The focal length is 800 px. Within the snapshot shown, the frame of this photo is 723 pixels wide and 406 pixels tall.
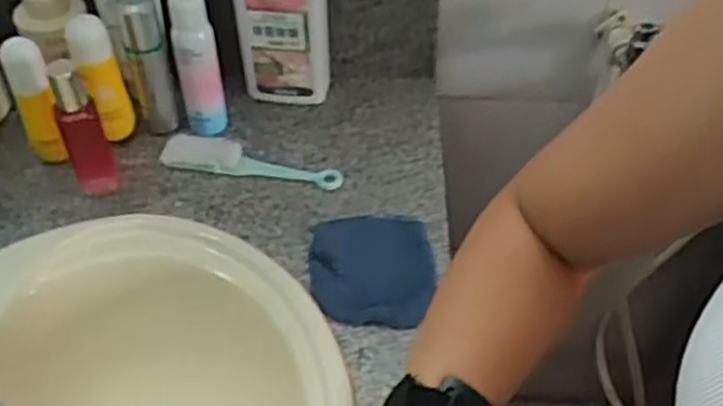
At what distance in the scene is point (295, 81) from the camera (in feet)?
3.128

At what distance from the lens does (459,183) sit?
1.026 metres

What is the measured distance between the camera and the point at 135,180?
88.3cm

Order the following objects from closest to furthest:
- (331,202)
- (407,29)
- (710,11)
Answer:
(710,11) → (331,202) → (407,29)

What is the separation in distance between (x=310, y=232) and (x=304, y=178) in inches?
3.30

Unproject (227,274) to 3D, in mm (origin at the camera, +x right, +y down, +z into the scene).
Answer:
(-131, 71, 780)

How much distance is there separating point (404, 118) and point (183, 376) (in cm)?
40.5

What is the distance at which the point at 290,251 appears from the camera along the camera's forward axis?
32.44 inches

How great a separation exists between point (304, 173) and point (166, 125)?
0.172m

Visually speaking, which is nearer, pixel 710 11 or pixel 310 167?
pixel 710 11

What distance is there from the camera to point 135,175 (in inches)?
35.14

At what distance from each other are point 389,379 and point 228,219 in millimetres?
258

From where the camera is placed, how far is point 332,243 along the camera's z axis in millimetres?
812

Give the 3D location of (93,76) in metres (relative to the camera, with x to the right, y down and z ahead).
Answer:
(-0.275, -0.129, 0.835)

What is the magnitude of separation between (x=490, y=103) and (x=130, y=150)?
0.439 meters

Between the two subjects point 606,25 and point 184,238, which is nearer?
point 184,238

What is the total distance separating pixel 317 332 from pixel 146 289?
0.181m

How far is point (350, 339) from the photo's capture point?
29.36 inches

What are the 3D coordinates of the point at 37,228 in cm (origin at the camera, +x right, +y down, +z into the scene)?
(-33.9, 2.8, 83.8)

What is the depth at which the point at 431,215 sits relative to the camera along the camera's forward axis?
85.9cm

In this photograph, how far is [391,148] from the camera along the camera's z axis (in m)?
0.936

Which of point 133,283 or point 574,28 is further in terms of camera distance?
point 574,28

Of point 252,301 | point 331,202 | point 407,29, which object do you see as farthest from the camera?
point 407,29
